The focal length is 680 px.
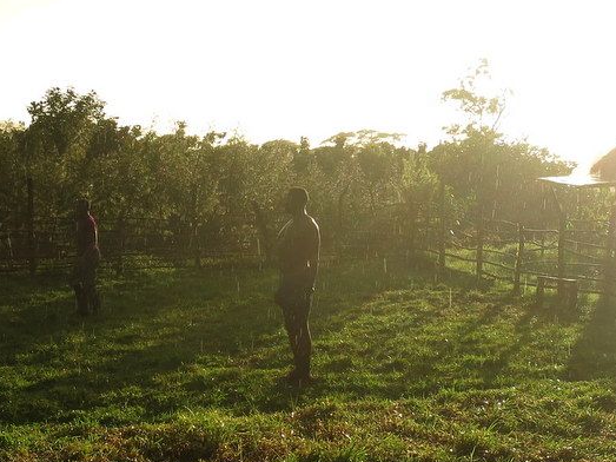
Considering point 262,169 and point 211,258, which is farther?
point 262,169

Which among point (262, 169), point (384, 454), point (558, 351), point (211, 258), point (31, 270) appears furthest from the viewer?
point (262, 169)

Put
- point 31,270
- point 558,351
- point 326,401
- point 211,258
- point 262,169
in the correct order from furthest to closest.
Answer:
point 262,169 → point 211,258 → point 31,270 → point 558,351 → point 326,401

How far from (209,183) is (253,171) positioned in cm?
235

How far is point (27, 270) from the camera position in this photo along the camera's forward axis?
60.1ft

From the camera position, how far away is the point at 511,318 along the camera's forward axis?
14.6 metres

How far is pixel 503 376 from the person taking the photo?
986cm

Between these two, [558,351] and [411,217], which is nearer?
[558,351]

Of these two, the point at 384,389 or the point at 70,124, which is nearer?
the point at 384,389

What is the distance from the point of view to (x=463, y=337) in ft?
40.9

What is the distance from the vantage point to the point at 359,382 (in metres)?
9.30

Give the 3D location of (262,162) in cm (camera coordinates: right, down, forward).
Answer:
(-180, -260, 2530)

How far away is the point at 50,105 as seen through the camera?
29008 mm

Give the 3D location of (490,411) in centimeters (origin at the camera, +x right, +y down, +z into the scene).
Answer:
(193, 194, 771)

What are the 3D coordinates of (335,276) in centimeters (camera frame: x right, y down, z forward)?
(68, 127, 1952)

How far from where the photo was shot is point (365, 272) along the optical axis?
20.4m

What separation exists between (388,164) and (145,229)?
2835 cm

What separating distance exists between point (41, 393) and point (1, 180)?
1442 centimetres

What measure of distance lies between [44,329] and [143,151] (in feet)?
42.7

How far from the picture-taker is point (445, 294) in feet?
57.4

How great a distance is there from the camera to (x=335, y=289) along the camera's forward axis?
1729 cm

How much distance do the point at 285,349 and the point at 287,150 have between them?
60.9 feet

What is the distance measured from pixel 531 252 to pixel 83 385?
796 inches
